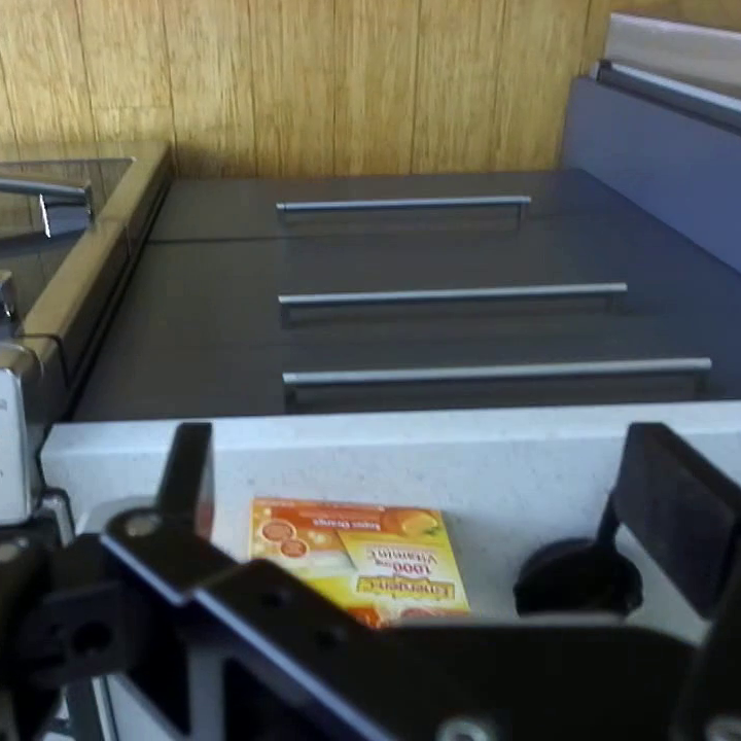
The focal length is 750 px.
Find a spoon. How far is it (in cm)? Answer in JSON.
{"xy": [577, 576], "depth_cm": 56.3}
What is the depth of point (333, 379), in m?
0.58
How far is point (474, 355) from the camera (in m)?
0.66
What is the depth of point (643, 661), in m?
0.09
